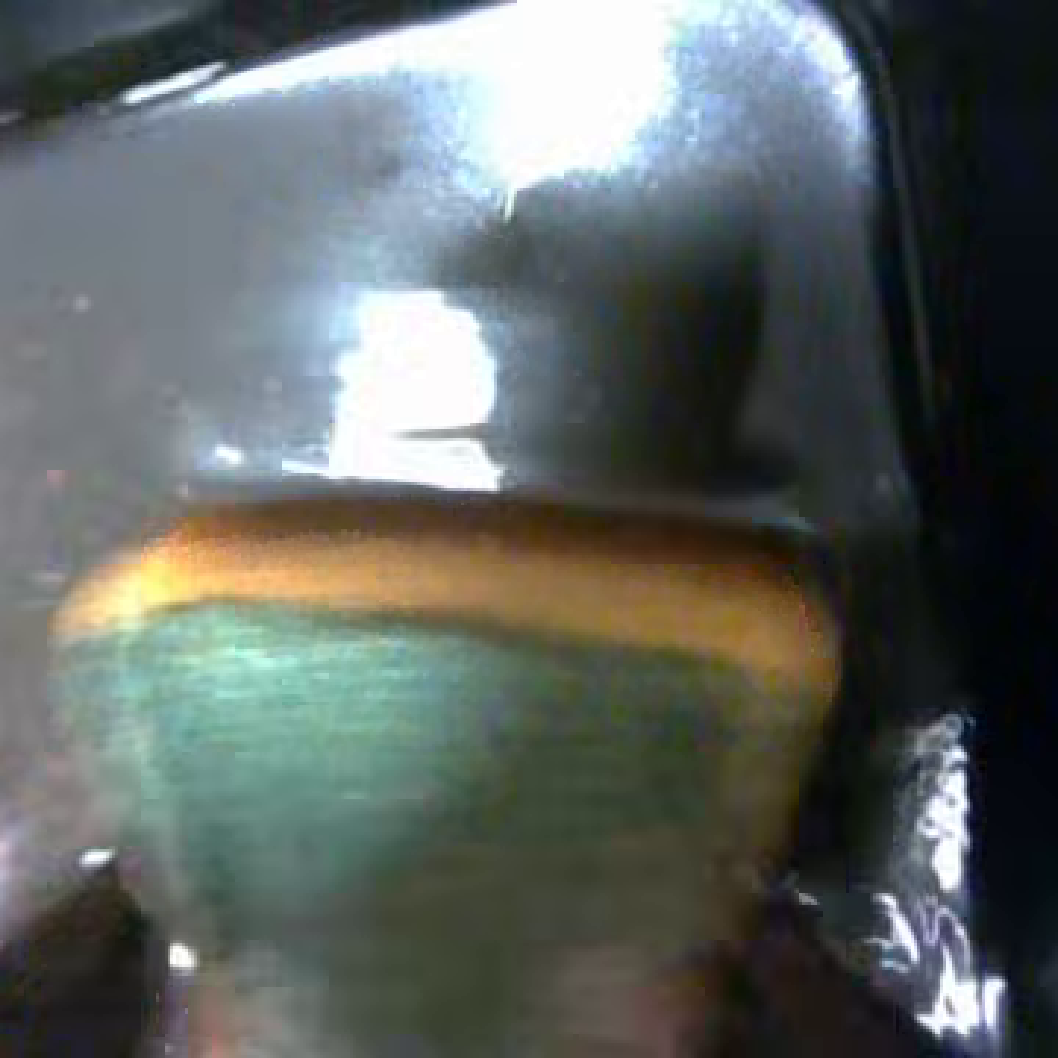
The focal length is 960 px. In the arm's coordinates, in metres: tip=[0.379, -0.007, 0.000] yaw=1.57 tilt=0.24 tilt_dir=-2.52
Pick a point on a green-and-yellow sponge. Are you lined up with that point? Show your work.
Green-and-yellow sponge: at (454, 733)
Spot straight below the gripper: (412, 875)
Error right in the picture ≈ 0.006 m
Error up in the picture ≈ 0.026 m
Picture right, in the arm's axes = (cos(yaw), sin(yaw)) = (cos(1.57), sin(1.57)) = (0.001, 1.000)
Picture up, in the arm's axes = (-sin(yaw), cos(yaw)) = (-1.000, 0.001)
Move = error right · picture right + error up · picture up = 0.006 · (0.001, 1.000) + 0.026 · (-1.000, 0.001) = (-0.026, 0.006) m
Goal = tip + move = (0.379, -0.007) + (-0.026, 0.006) = (0.353, -0.001) m
Length of the move = √((-0.026)² + 0.006²) = 0.027 m
Lined up (within 0.02 m)? 0.027 ≥ 0.02, so no
